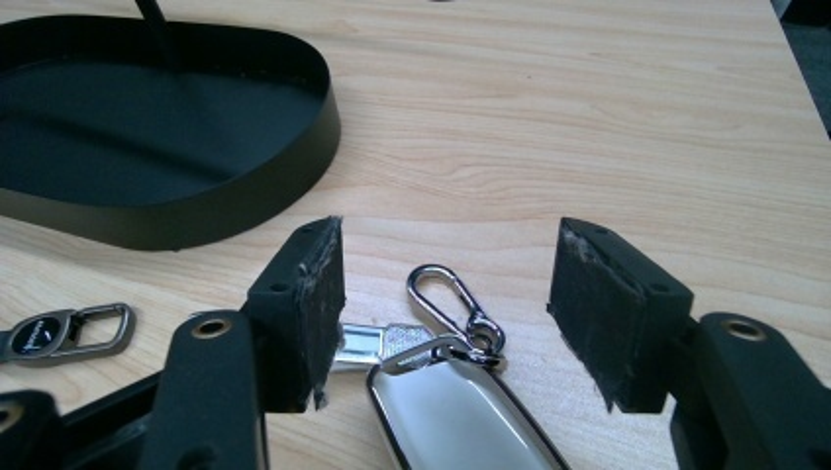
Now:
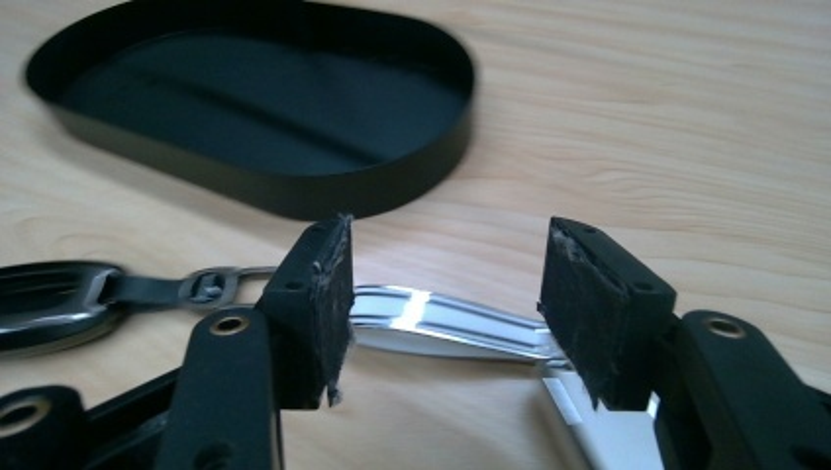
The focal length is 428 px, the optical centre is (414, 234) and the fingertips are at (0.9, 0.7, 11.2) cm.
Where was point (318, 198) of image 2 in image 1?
[174, 224]
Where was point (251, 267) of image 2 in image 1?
[94, 306]
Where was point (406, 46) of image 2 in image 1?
[272, 58]
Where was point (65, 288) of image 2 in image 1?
out of view
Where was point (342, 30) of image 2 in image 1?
[206, 48]
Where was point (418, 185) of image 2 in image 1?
[281, 198]
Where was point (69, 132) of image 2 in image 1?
out of view
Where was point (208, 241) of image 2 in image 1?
[50, 284]
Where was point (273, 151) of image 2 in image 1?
[131, 181]
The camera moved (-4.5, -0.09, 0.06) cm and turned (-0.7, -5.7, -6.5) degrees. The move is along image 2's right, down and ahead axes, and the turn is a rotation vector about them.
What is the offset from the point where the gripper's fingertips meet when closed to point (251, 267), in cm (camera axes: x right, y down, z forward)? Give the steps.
In image 1: (94, 306)
Lens distortion: small
Without the rotation = (94, 306) rotated by (0.7, 5.7, 6.5) degrees = (151, 264)
Shift in x = 151 − 251 = -100 px
Pixels from centre = 151 − 414 = -263 px
Depth = (focal length × move right − pixels from centre × move ahead) ÷ shift = (428 × (-4.5) − (-263) × 0.06) ÷ (-100) = (-1926 − (-15.78)) ÷ (-100) = -1910.22 ÷ (-100) = 19.1 cm
Right of the camera = (x − centre x) × depth ÷ focal length = (251 − 414) × 19.1 ÷ 428 = -7.3 cm
Down from the camera = (y − centre y) × depth ÷ focal length = (267 − 234) × 19.1 ÷ 428 = 1.5 cm
From the fingertips = (right, down, depth) − fingertips = (-7.3, 1.5, 19.1) − (0.9, 0.7, 11.2) = (-8.2, 0.8, 7.9) cm
Between the fingers? no
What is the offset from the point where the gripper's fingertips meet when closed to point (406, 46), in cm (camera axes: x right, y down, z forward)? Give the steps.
In image 1: (272, 58)
Lens distortion: small
Without the rotation = (272, 58) rotated by (0.7, 5.7, 6.5) degrees = (338, 44)
Shift in x = 338 − 406 = -68 px
Pixels from centre = 338 − 414 = -76 px
Depth = (focal length × move right − pixels from centre × move ahead) ÷ shift = (428 × (-4.5) − (-76) × 0.06) ÷ (-68) = (-1926 − (-4.56)) ÷ (-68) = -1921.44 ÷ (-68) = 28.3 cm
Right of the camera = (x − centre x) × depth ÷ focal length = (406 − 414) × 28.3 ÷ 428 = -0.5 cm
Down from the camera = (y − centre y) × depth ÷ focal length = (46 − 234) × 28.3 ÷ 428 = -12.4 cm
From the fingertips = (right, down, depth) − fingertips = (-0.5, -12.4, 28.3) − (0.9, 0.7, 11.2) = (-1.4, -13.1, 17.1) cm
Between the fingers? no
